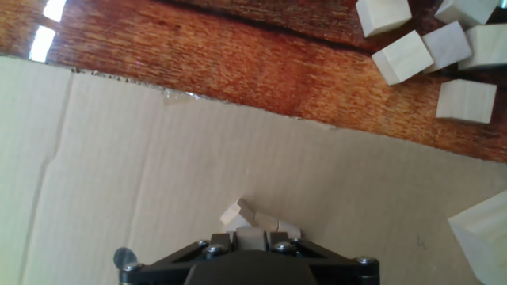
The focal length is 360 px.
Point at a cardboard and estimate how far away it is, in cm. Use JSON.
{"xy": [161, 157], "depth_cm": 31.5}
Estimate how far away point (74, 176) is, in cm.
31.9
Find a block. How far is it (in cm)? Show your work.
Location: (404, 58)
Edges: (393, 42), (412, 75)
Span in pixels = sqrt((412 - 393)^2 + (75 - 42)^2) = 38 px
Actual span ≈ 3.0 cm
Distance = focal length * actual span / span in pixels = 360 * 3.0 / 38 = 28.4 cm
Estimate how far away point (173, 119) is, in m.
0.315
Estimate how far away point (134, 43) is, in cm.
31.9
